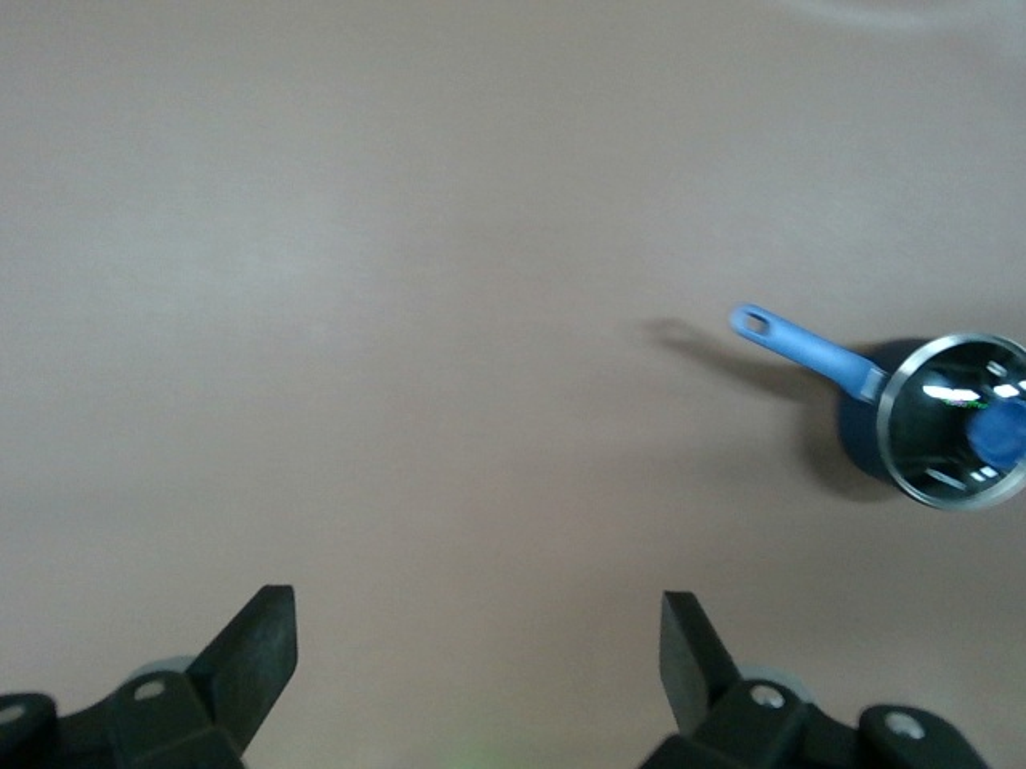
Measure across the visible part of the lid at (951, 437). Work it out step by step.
Real span: about 16.7 cm
Edge pixels: (951, 335), (951, 508)
Span in the image = 508 - 335 = 173 px
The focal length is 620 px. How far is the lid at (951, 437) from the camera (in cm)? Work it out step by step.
Depth = focal length * real span / span in the image = 620 * 16.7 / 173 = 59.8 cm
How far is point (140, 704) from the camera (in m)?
0.101
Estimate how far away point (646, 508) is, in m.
0.669
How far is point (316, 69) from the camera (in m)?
0.594
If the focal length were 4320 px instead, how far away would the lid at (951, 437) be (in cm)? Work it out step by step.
Depth = focal length * real span / span in the image = 4320 * 16.7 / 173 = 417.0 cm
